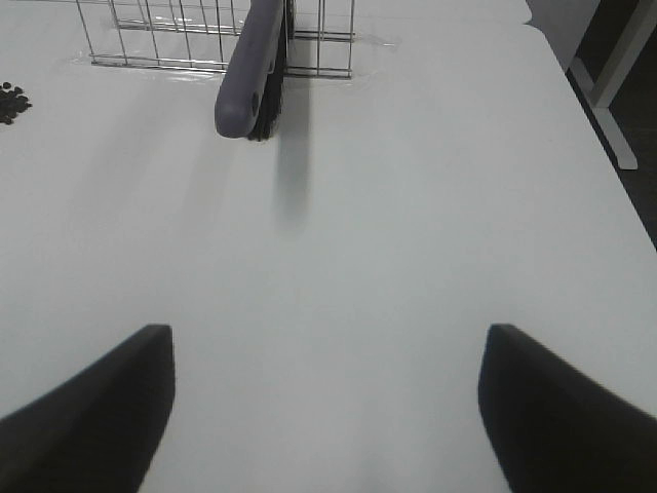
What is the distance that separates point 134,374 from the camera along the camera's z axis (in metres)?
0.096

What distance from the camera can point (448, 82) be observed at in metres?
0.585

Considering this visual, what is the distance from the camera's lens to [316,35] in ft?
2.074

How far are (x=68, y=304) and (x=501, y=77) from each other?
0.501 m

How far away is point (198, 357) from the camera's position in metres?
0.361

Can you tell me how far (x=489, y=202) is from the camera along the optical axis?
469 mm

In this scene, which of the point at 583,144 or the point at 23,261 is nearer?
the point at 23,261

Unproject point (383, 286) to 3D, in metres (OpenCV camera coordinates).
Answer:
(0.043, 0.045, 0.406)

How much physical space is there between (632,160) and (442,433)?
4.442 ft

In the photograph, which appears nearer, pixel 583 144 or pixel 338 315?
pixel 338 315

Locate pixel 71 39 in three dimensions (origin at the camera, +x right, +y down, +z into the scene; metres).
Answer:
(-0.298, -0.219, 0.600)

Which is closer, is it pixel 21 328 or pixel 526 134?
pixel 21 328

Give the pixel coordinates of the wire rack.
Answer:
[206, 36]

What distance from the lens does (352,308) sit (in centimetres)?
39.2

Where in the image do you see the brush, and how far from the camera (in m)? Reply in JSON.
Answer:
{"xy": [250, 72], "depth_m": 0.357}

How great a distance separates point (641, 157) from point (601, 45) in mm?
602

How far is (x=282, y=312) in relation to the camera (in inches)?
15.21

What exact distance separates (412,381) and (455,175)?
216mm

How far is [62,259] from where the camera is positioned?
407mm
